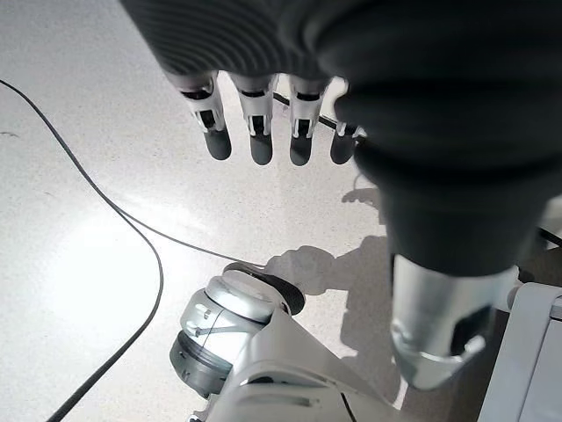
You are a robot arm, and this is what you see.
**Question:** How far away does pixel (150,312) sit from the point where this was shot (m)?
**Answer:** Approximately 0.59 metres

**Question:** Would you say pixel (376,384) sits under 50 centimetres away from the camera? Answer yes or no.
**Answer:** No

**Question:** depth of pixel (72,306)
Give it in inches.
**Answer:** Approximately 23 inches

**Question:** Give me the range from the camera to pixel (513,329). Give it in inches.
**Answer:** Approximately 22 inches

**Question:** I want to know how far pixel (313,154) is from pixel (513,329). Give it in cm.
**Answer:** Approximately 57 centimetres

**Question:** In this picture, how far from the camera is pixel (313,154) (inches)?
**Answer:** Approximately 27 inches

